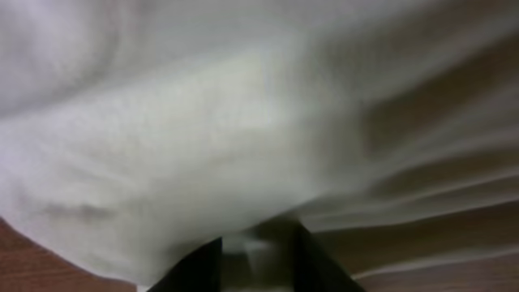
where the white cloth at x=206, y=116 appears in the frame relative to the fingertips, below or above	Above.
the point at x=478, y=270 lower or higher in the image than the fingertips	Lower.
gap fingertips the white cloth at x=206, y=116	5 cm.
